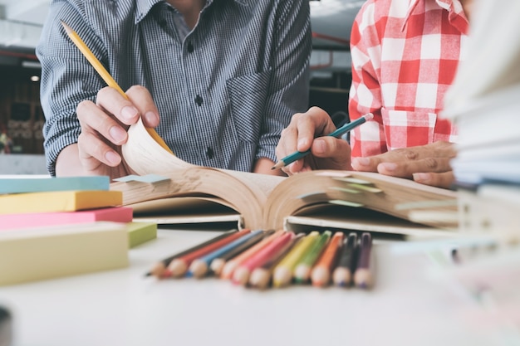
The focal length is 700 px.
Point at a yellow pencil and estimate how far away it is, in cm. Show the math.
Location: (105, 75)
Edges: (61, 21), (171, 153)
Apparent size = sqrt((171 - 61)^2 + (153 - 21)^2) = 172 px
Actual size ≈ 21.0 cm
Distance from the camera = focal length * actual size / apparent size = 700 * 21.0 / 172 = 85.5 cm
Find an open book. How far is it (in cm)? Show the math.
Location: (277, 195)
Edges: (113, 182), (454, 212)
Apparent size = sqrt((454 - 113)^2 + (212 - 182)^2) = 342 px
Actual size ≈ 34.2 cm
Distance from the camera = focal length * actual size / apparent size = 700 * 34.2 / 342 = 70.0 cm
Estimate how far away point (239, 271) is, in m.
0.501
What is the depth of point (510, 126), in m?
0.421
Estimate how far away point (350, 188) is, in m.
0.667
